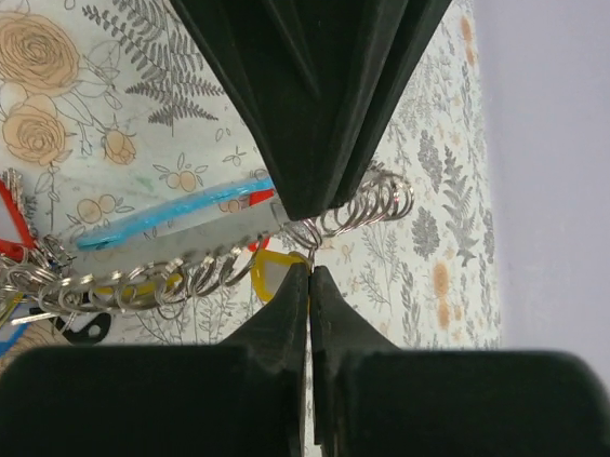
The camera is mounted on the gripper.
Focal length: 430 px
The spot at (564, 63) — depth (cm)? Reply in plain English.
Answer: The spot at (564, 63) is at a depth of 57.9 cm.
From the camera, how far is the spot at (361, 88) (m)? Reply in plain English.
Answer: From the viewpoint of this photo, the spot at (361, 88) is 0.099 m away.
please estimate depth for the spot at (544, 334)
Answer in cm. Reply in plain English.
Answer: From the lens, the spot at (544, 334) is about 59.5 cm away.
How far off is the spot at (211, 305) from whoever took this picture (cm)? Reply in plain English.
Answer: The camera is separated from the spot at (211, 305) by 26.2 cm.
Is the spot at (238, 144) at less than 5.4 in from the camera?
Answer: no
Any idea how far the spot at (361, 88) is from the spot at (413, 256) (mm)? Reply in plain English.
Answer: A straight line from the spot at (361, 88) to the spot at (413, 256) would be 364 mm long.
